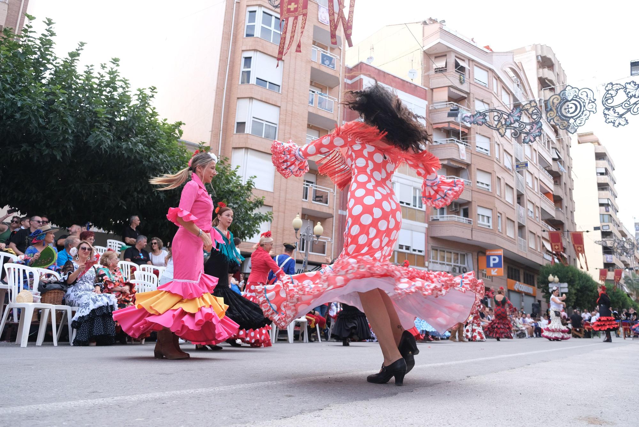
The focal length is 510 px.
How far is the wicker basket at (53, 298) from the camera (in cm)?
720.7
